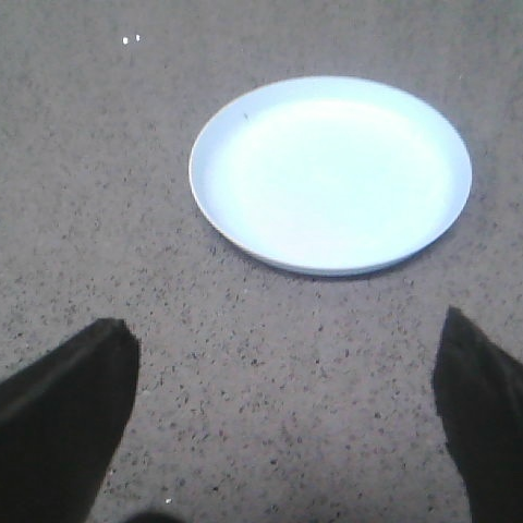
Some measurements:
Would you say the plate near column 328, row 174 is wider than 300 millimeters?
no

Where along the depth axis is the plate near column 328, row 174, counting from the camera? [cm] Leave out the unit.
37

